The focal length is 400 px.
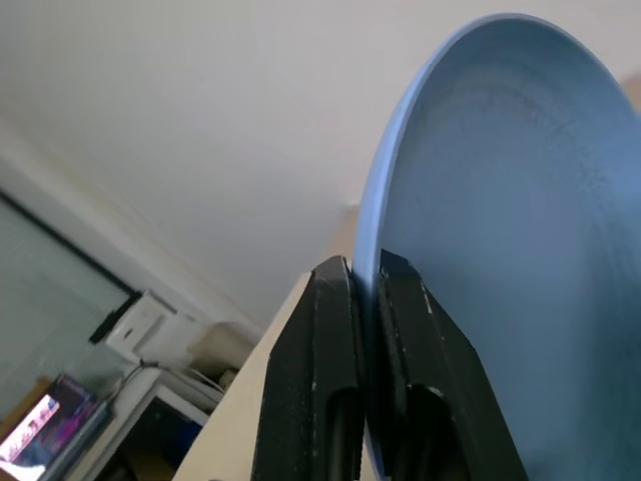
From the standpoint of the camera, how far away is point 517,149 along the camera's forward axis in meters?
0.155

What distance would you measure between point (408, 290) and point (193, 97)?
91.8 cm

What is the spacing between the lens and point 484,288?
0.134 metres

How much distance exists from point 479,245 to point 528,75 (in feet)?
0.230

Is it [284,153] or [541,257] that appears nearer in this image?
[541,257]

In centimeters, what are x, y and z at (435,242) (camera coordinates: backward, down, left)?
(-12.1, 0.1, -3.6)

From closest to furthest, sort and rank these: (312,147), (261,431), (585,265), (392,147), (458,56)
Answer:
(261,431) → (392,147) → (458,56) → (585,265) → (312,147)

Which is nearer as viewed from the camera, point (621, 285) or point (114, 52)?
point (621, 285)

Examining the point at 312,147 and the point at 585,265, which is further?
the point at 312,147

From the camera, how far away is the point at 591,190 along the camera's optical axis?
18.2 centimetres

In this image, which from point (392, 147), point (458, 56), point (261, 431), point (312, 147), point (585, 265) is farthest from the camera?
point (312, 147)

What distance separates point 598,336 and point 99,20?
3.338 feet

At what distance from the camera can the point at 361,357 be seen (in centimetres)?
6.3

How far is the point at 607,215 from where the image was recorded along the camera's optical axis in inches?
7.25

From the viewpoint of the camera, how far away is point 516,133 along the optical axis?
0.154 m

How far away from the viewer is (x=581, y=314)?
0.167 m

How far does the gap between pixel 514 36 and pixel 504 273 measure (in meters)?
0.082

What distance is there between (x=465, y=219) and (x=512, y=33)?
6.5 centimetres

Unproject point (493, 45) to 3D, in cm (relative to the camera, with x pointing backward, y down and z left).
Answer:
(-13.1, -6.4, -5.9)

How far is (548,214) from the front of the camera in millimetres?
166

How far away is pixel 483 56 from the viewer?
0.130 m

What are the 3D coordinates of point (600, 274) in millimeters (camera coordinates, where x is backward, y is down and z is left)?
(-177, 16, -128)

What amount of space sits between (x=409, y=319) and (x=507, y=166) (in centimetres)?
10.9
